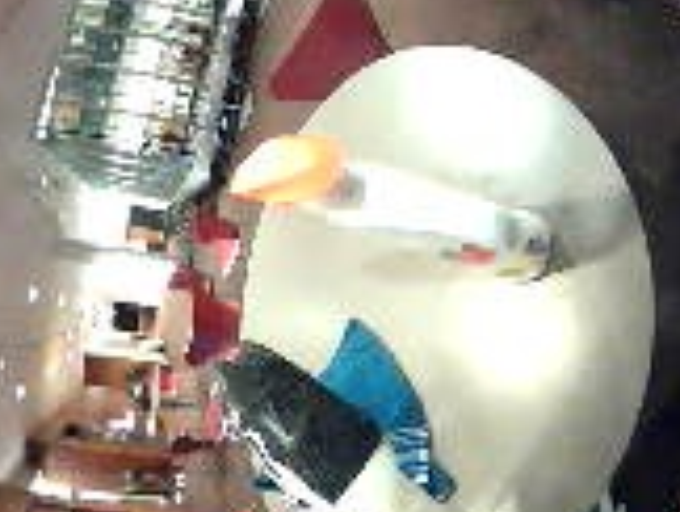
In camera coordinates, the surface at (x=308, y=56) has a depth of 90.4 centimeters.
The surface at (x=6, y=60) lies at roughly 160.7 centimeters from the camera.
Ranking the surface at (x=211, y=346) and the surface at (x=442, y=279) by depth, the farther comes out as the surface at (x=211, y=346).
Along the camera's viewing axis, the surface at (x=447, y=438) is 33.8 centimeters out.
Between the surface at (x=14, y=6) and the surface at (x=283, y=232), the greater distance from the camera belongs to the surface at (x=14, y=6).
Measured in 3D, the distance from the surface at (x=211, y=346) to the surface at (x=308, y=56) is 149.9 centimeters.
